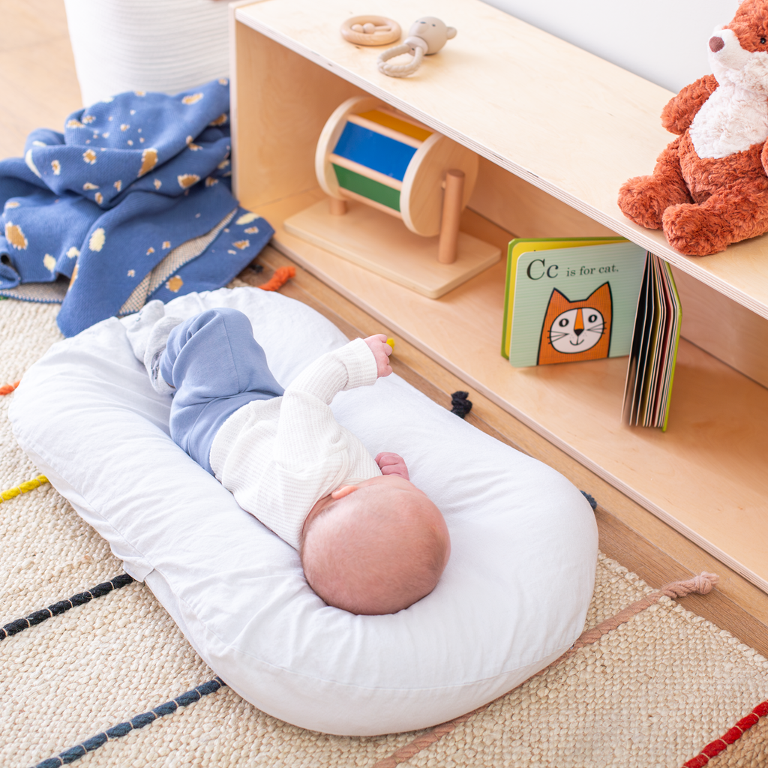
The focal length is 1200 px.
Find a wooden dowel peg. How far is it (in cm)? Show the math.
Location: (451, 217)
Edges: (445, 263), (455, 169)
Span in pixels = √((455 - 445)² + (263 - 169)²) = 95 px
True span ≈ 12.9 cm
Distance = focal length × true span / span in pixels = 1200 × 12.9 / 95 = 162.9 cm
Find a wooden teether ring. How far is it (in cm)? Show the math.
Location: (370, 31)
Edges: (341, 30), (400, 32)
Span in pixels = √((400 - 341)² + (32 - 30)²) = 59 px
True span ≈ 7.6 cm
Distance = focal length × true span / span in pixels = 1200 × 7.6 / 59 = 154.6 cm
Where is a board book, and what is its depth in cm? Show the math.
Location: (595, 314)
Edges: (508, 254), (673, 368)
Span in pixels = √((673 - 508)² + (368 - 254)²) = 201 px
True span ≈ 24.7 cm
Distance = focal length × true span / span in pixels = 1200 × 24.7 / 201 = 147.5 cm
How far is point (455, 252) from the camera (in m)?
1.698
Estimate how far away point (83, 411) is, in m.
1.333
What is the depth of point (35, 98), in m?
2.078
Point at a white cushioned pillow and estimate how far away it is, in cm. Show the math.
Location: (263, 574)
Edges: (14, 403), (568, 647)
Span in pixels = √((568 - 14)² + (647 - 403)²) = 605 px
True span ≈ 61.9 cm
Distance = focal length × true span / span in pixels = 1200 × 61.9 / 605 = 122.8 cm
